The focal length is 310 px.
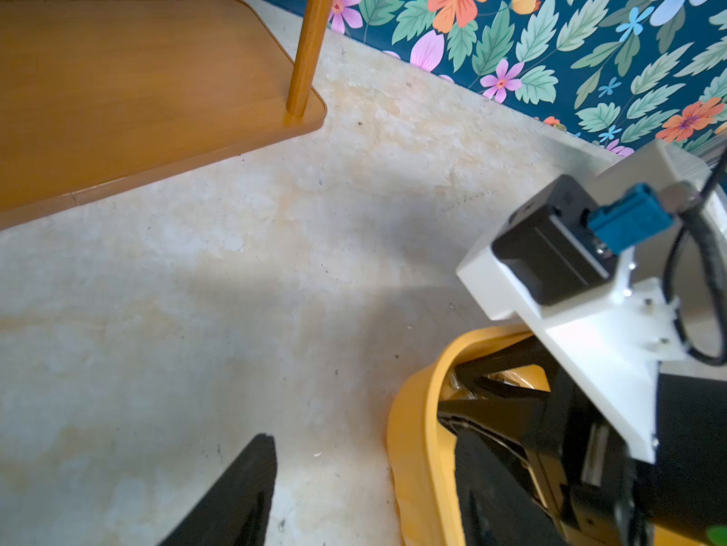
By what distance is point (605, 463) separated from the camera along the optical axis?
0.11 metres

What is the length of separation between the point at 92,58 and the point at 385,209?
22.0cm

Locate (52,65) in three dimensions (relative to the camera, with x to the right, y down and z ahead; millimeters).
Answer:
(-193, -121, 198)

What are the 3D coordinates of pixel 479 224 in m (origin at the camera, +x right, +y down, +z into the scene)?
(0.115, -0.045, 0.297)

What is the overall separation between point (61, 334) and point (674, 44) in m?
0.69

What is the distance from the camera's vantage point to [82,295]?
16.0cm

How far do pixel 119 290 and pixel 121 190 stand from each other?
0.196 ft

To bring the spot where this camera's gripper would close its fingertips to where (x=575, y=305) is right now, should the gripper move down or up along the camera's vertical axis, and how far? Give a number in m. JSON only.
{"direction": "up", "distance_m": 0.039}

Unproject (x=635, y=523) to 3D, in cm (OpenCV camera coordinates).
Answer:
(9.8, 8.4, 10.5)

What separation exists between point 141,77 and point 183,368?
0.19 m

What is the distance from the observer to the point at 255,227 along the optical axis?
209 millimetres

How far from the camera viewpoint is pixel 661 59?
41.1cm

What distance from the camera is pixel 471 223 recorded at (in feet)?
0.96

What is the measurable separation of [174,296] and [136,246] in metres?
0.04

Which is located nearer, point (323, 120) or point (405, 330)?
point (405, 330)

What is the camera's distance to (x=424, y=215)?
0.898 feet

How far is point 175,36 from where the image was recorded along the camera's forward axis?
24.3 centimetres

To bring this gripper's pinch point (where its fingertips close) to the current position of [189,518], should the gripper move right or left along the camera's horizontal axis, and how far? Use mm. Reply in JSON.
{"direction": "left", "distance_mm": 40}

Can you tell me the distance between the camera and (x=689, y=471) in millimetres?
96

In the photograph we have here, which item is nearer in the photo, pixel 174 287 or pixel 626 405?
pixel 626 405

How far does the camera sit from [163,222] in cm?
18.8

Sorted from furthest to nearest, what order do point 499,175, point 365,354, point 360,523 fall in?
point 499,175 → point 365,354 → point 360,523

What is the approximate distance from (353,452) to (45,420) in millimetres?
142

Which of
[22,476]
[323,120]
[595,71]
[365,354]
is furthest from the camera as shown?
[595,71]

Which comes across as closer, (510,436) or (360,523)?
(510,436)

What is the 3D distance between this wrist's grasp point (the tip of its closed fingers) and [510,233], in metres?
0.08

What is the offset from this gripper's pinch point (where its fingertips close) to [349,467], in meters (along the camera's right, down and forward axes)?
(-0.012, 0.051, 0.075)
